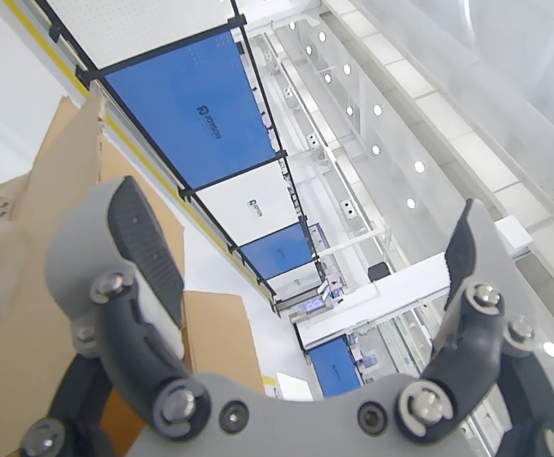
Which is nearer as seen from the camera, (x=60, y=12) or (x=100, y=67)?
(x=60, y=12)

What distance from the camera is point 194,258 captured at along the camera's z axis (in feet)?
10.94

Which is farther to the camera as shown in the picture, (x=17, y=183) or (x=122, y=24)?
(x=122, y=24)

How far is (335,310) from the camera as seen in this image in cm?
634.4

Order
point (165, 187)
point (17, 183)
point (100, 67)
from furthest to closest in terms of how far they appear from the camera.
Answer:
1. point (165, 187)
2. point (100, 67)
3. point (17, 183)

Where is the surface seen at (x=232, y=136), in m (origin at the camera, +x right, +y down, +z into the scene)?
(-0.424, -0.885, 3.117)

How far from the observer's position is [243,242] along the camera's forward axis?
15.842ft

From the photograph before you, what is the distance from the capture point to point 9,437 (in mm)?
177

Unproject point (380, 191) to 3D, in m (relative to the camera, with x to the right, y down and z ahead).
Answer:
(2.289, -0.812, 7.083)

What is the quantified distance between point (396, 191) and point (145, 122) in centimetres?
566.4

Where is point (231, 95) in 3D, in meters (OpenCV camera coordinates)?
(-0.391, -1.129, 2.718)

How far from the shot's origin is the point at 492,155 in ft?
16.75

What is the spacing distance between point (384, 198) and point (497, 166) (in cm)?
240.0

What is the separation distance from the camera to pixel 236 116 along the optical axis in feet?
9.59

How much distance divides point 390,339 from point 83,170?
26.104 feet

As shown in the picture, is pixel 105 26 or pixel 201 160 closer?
pixel 105 26

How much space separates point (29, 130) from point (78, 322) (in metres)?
1.95

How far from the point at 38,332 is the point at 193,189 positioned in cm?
353.8

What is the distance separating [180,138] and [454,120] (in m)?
4.82

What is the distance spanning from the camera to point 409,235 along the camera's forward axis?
6.75 m

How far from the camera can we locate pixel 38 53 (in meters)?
1.82

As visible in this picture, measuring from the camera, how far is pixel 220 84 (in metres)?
2.60

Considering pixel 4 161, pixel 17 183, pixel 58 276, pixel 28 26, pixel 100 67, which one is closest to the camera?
pixel 58 276
